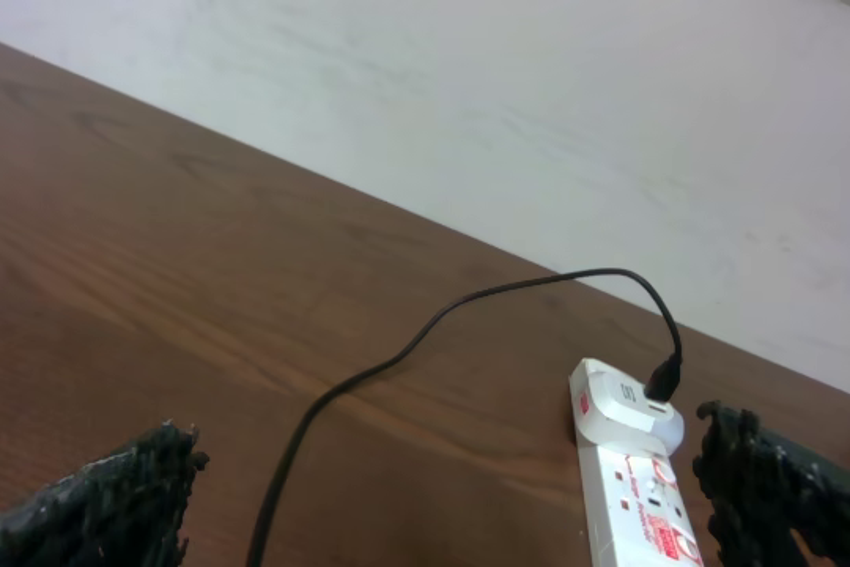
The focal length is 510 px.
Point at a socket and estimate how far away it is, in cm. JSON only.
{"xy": [646, 512], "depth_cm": 29.7}
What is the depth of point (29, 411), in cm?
25.1
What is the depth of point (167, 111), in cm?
61.8
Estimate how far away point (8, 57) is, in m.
0.596
